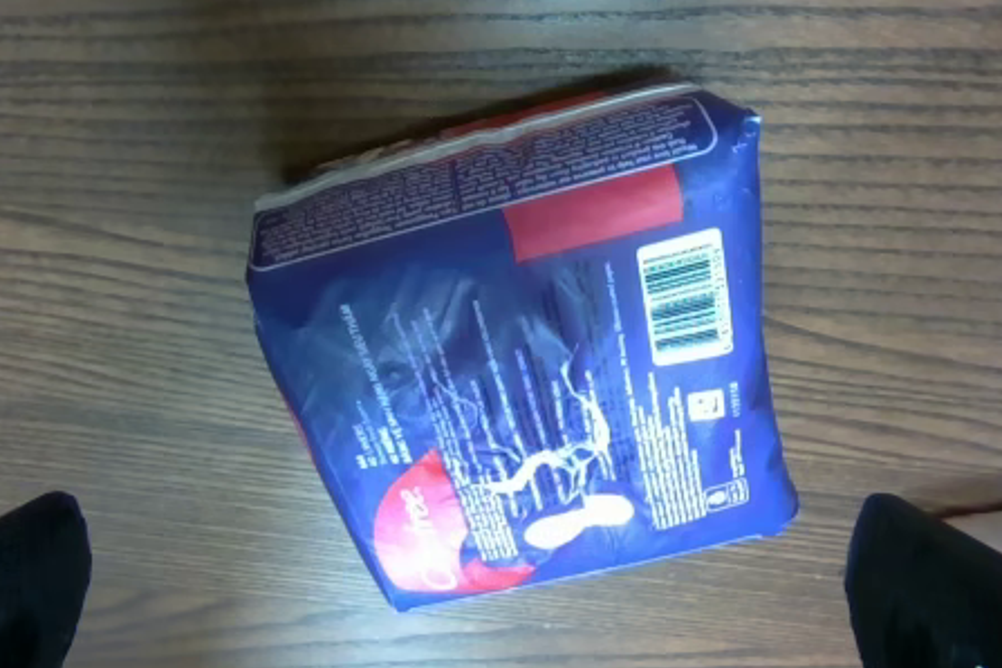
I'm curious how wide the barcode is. About 0.019 metres.
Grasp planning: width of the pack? About 0.115 metres.
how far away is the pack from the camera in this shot About 0.160 metres.
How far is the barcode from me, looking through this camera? About 0.160 metres.
